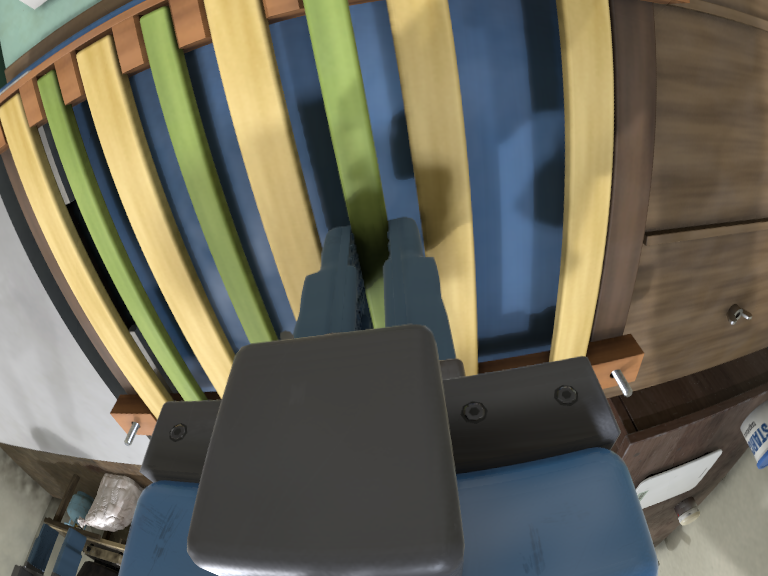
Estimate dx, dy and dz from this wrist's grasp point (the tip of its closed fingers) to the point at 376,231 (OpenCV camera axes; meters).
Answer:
(0.000, -0.006, -0.012)

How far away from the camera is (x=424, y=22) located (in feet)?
0.386

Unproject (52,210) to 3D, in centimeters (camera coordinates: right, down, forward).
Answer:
(-17.3, -4.0, 15.0)

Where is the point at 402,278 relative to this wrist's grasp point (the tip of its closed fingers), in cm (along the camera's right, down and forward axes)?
(0.9, 1.2, -4.0)

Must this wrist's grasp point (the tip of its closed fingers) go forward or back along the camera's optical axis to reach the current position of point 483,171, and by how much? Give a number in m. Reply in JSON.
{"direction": "forward", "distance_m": 0.033}

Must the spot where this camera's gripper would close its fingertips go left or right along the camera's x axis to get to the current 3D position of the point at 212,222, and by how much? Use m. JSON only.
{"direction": "left", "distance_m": 0.072}

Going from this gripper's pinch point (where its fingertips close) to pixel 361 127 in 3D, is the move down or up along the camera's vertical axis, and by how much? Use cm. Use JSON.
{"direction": "up", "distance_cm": 3.9}

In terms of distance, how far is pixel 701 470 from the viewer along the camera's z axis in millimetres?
574

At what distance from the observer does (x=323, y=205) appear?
0.201m

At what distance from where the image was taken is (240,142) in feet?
0.462

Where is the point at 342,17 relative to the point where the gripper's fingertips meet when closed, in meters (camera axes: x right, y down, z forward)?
(-0.010, -0.071, -0.054)

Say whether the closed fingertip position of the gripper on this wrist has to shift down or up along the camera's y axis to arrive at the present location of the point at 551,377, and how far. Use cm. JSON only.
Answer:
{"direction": "down", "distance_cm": 3.2}

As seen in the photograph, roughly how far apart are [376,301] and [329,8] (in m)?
0.113

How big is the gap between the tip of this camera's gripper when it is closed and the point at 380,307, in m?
0.024

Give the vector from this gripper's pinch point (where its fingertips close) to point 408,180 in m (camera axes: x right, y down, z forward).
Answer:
(0.016, -0.040, 0.036)

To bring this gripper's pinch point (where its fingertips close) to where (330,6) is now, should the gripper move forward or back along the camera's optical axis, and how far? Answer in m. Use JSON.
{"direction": "back", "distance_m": 0.056}

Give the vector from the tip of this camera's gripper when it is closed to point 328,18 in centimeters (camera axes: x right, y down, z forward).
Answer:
(-1.4, -7.1, -5.4)

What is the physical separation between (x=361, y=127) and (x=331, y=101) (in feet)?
0.044

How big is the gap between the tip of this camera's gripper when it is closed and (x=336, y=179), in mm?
58
